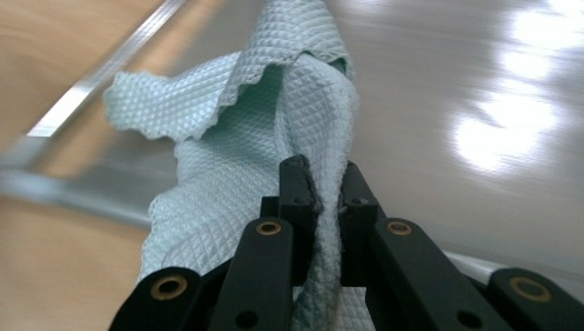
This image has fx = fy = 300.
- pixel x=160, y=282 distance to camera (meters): 0.057
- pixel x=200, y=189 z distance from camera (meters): 0.107
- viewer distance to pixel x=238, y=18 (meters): 0.209
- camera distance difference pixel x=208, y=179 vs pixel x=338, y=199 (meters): 0.027
